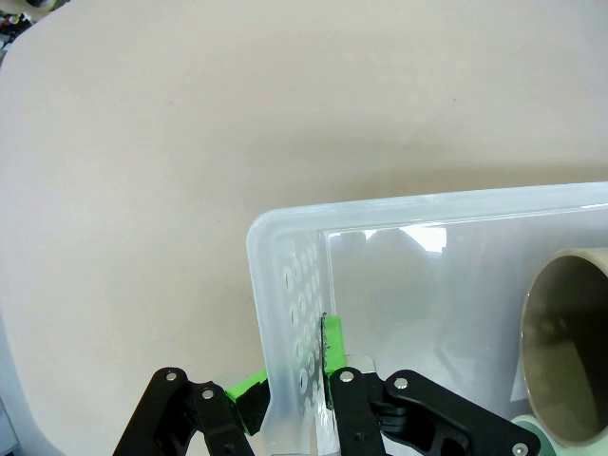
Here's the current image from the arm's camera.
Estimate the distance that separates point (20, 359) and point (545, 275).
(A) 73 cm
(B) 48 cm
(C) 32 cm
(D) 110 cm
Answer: B
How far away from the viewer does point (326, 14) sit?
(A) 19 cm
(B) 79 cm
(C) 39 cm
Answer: A
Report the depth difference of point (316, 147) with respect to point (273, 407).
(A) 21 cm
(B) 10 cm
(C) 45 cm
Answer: B
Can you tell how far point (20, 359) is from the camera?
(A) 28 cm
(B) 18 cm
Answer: A
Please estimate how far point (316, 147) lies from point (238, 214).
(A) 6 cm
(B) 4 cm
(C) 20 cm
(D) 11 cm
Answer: A
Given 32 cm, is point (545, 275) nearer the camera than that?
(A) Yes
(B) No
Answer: A
